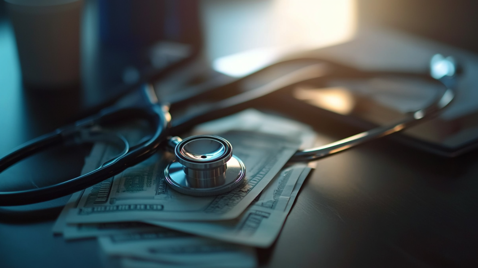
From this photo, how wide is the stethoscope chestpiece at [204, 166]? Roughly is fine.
4 cm
